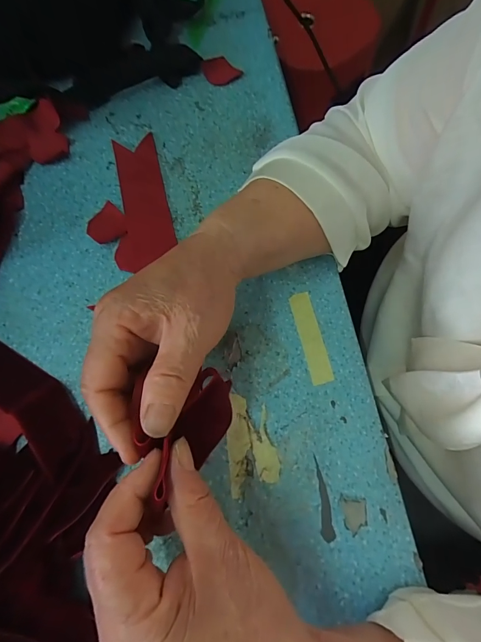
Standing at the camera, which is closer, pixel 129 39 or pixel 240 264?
pixel 240 264

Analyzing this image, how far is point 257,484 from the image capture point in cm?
25.6

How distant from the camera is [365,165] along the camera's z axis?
10.32 inches

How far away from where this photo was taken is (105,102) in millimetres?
358

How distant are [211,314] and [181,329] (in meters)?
0.018

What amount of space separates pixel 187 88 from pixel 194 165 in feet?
0.308

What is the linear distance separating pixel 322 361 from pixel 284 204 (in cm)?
12.5

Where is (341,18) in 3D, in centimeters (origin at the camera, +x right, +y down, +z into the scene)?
(23.4, -69.9, 82.8)

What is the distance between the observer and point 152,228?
1.035 ft

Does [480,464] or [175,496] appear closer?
[175,496]

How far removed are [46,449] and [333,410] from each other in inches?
8.03

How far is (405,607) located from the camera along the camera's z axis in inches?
8.35

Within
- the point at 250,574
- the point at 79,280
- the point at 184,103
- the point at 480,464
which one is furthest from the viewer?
the point at 184,103

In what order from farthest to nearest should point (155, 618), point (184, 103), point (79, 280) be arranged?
point (184, 103), point (79, 280), point (155, 618)

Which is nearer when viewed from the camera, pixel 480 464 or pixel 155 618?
pixel 155 618

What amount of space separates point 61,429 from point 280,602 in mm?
172

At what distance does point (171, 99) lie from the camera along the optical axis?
360 millimetres

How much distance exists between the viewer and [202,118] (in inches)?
14.05

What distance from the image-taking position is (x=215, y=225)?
226 millimetres

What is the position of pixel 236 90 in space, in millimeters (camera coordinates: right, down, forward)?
(-4, -236, 367)

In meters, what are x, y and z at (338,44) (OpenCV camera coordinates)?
(0.253, -0.712, 0.920)

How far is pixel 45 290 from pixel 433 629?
345 mm

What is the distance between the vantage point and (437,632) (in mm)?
192
